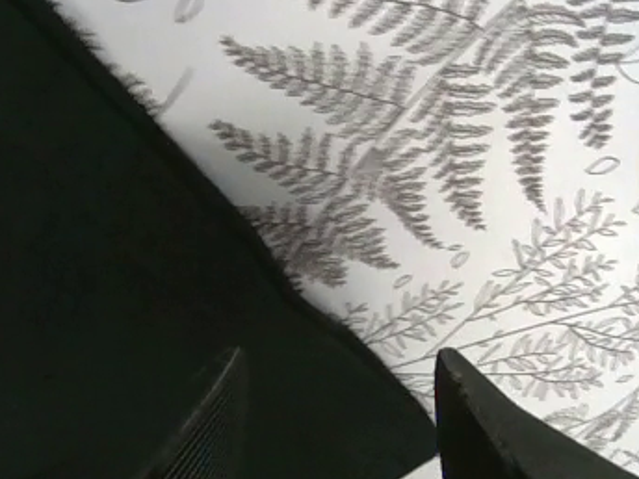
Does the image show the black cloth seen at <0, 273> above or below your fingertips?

above

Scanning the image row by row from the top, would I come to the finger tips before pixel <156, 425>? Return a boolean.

true

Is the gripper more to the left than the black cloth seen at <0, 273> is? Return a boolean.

false

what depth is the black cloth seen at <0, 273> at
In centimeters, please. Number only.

15.8

